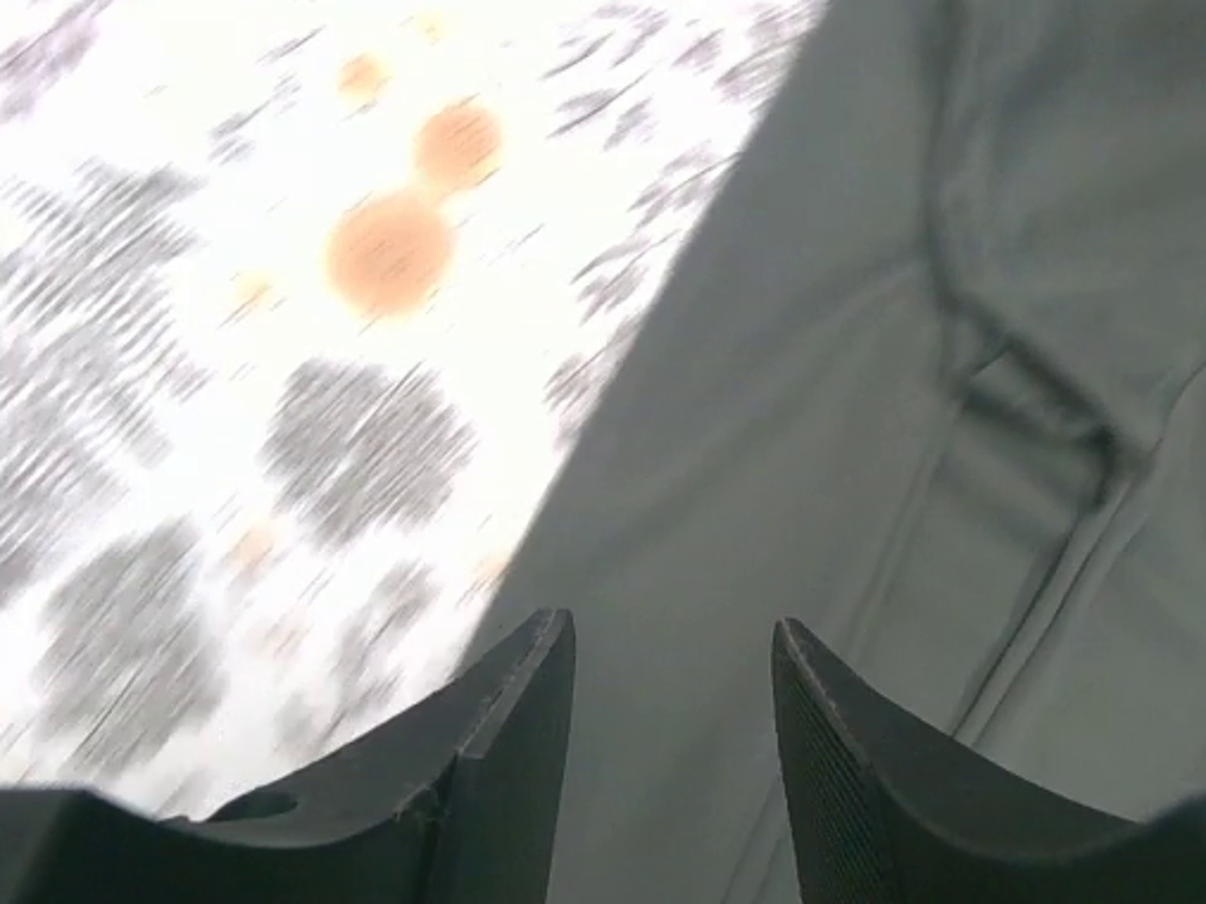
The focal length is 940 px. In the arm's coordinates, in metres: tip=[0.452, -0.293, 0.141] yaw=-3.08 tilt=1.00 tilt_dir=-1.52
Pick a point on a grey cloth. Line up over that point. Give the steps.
Grey cloth: pixel (1043, 341)
Going straight down, the gripper lands at: (660, 637)
Offset right in the image ≈ 0.116 m
Offset up in the image ≈ 0.089 m
Image right, in the arm's axes = (cos(yaw), sin(yaw)) = (cos(-3.08), sin(-3.08)) = (-0.998, -0.062)
Image up, in the arm's axes = (-sin(yaw), cos(yaw)) = (0.062, -0.998)
Move = offset right · image right + offset up · image up = 0.116 · (-0.998, -0.062) + 0.089 · (0.062, -0.998) = (-0.110, -0.096) m
Goal = tip + move = (0.452, -0.293) + (-0.110, -0.096) = (0.342, -0.389) m
Distance to move = √((-0.110)² + (-0.096)²) = 0.146 m
Lined up before moving (within 0.02 m)? 0.146 ≥ 0.02, so no
